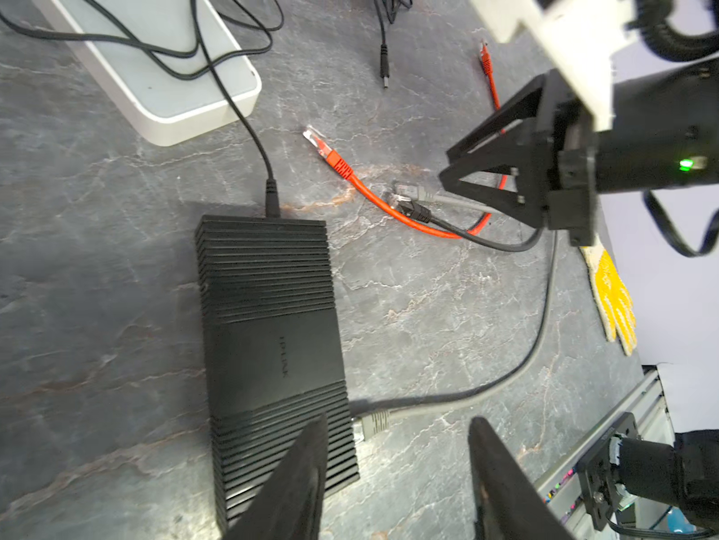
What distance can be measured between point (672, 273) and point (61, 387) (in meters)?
0.83

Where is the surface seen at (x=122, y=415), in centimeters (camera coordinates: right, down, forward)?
(-10.4, 6.0, 14.9)

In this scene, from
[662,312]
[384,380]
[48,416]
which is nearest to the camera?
[48,416]

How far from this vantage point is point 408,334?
241 mm

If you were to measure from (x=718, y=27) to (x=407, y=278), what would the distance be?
213 millimetres

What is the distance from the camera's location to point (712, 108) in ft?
0.39

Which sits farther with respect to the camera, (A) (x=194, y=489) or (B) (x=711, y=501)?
(B) (x=711, y=501)

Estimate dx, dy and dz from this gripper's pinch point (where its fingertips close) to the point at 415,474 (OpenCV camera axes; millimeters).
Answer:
(32, 89, 126)

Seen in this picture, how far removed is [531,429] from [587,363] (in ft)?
0.57

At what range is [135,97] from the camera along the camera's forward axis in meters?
0.16

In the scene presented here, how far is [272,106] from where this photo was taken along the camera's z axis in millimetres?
217

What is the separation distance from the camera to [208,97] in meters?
0.17

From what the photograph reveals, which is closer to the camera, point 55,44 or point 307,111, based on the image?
point 55,44

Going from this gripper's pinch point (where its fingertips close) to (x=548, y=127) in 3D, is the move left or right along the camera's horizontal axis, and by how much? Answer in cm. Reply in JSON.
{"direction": "right", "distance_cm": 9.0}

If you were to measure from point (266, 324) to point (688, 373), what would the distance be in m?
0.79

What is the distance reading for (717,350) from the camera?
490 mm

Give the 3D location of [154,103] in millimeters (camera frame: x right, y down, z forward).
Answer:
(-99, -76, 159)

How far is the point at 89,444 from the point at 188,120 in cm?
14.6

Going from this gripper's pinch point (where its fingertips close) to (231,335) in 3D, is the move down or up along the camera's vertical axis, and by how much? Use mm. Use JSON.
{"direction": "up", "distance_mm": 20}

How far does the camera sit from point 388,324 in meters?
0.23

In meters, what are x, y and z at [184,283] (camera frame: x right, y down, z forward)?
(-0.090, 0.007, 0.171)

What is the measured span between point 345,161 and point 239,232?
0.365 ft

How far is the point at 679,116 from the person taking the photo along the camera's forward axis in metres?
0.12

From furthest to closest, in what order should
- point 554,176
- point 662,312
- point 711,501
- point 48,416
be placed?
1. point 662,312
2. point 711,501
3. point 554,176
4. point 48,416

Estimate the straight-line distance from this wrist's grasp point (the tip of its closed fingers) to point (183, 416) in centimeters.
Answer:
11.6

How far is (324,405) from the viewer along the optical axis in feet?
0.56
